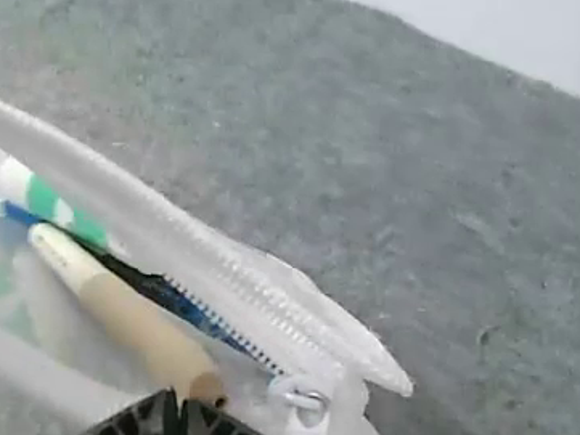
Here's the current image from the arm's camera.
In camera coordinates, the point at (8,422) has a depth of 28.3 cm.
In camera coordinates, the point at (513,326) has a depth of 34.6 cm.
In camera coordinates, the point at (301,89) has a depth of 46.7 cm.
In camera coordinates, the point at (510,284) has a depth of 36.5 cm.
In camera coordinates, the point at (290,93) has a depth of 46.3 cm.
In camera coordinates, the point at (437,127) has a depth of 44.7 cm.
